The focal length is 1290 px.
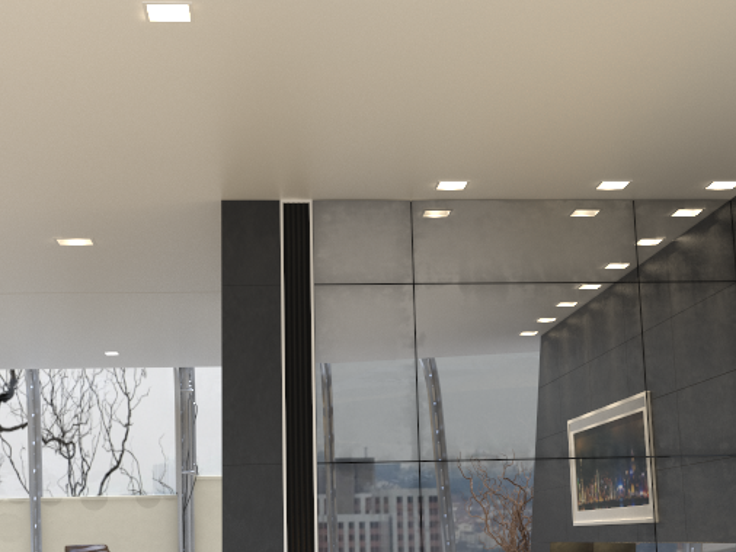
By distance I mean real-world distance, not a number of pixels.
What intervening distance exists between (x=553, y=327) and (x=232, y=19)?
112 inches

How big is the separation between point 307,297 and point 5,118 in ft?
6.04

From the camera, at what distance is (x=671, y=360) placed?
6444 mm

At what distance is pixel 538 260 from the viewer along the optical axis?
6.49 metres

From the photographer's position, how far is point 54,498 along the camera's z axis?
13.6m

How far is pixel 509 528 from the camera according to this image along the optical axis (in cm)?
621

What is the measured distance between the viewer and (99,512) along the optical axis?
1369 cm

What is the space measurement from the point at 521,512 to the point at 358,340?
1145 mm

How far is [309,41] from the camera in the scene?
4.40m

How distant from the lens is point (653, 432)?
6362mm

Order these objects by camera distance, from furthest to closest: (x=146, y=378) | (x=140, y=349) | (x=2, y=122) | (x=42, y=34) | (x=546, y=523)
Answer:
1. (x=146, y=378)
2. (x=140, y=349)
3. (x=546, y=523)
4. (x=2, y=122)
5. (x=42, y=34)

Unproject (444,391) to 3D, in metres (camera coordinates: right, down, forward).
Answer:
(0.37, 0.57, 6.32)

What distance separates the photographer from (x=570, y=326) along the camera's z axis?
6.44 meters

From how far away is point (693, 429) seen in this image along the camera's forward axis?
6.38 meters

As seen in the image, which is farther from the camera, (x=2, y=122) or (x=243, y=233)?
(x=243, y=233)

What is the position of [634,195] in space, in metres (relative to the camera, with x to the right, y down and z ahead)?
(1.35, -0.41, 6.52)

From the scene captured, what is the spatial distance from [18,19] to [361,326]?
2.67m

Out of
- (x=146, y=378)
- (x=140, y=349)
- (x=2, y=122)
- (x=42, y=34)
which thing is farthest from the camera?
(x=146, y=378)

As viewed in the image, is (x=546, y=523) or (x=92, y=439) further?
(x=92, y=439)

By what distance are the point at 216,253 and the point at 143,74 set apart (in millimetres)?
2992

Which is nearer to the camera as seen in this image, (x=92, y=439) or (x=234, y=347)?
(x=234, y=347)

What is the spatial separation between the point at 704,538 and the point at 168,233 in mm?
3229

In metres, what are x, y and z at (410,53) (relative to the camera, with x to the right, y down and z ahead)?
(0.15, -0.78, 4.53)
